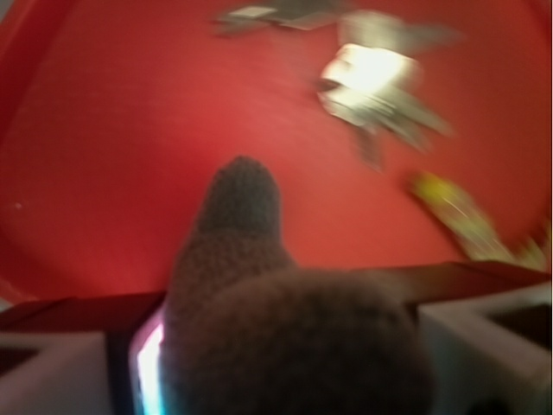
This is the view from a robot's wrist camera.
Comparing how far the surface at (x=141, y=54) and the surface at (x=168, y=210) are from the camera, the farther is the surface at (x=168, y=210).
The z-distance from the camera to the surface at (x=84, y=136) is 121 mm.
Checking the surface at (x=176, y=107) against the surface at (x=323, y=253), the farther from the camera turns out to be the surface at (x=323, y=253).
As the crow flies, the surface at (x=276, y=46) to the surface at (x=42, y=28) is 95 mm.
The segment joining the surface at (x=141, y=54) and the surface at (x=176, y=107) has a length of 26 mm.
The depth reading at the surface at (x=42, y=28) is 103 mm.
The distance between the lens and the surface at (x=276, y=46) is 116 mm.
